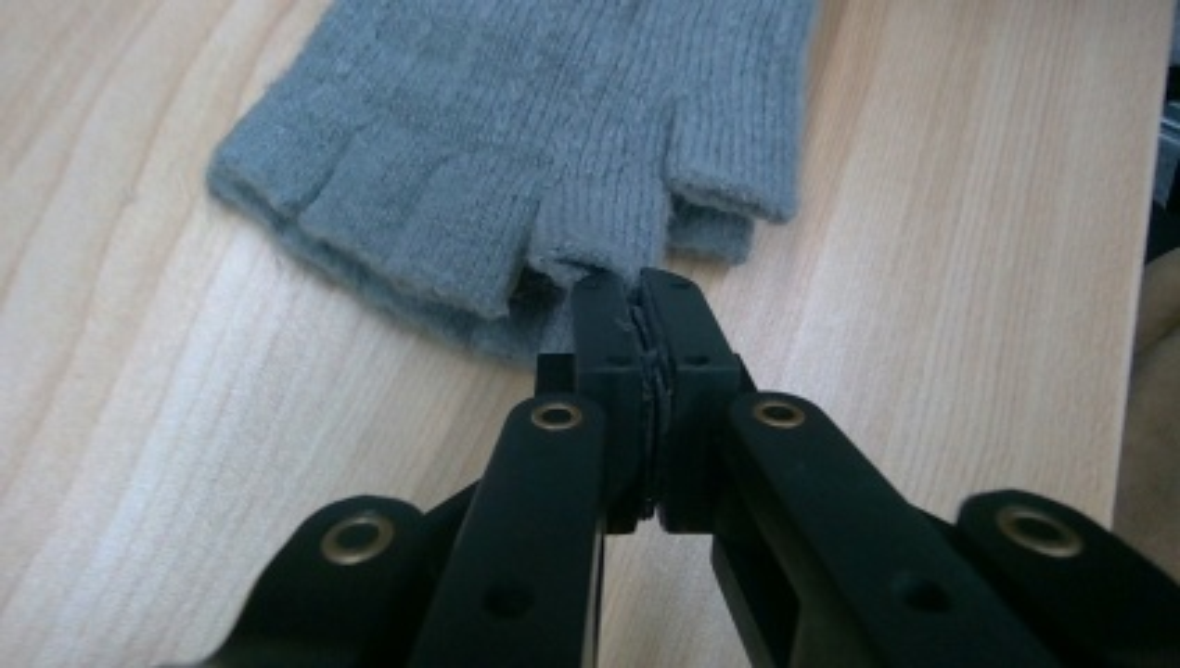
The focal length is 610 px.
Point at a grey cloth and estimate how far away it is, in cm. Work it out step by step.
Location: (488, 146)
Edges: (210, 179), (794, 179)
Size in the image = 794 - 210 = 584 px
True size ~ 12.5 cm
Distance = focal length * true size / size in the image = 610 * 12.5 / 584 = 13.1 cm
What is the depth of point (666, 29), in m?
0.130
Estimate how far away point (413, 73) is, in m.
0.131
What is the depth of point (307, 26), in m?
0.150
